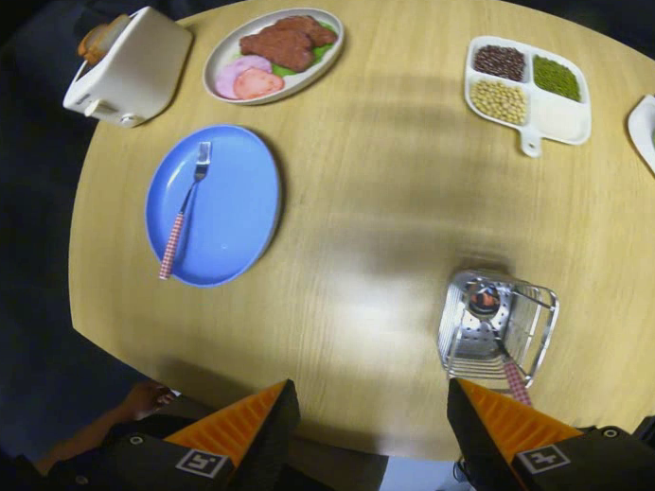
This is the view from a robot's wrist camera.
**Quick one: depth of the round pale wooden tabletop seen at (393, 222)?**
30.6cm

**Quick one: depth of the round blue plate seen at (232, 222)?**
34.9cm

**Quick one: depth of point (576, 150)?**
24.6cm

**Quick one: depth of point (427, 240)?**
29.6cm

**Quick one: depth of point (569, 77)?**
23.6cm

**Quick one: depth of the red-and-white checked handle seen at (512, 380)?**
16.9cm

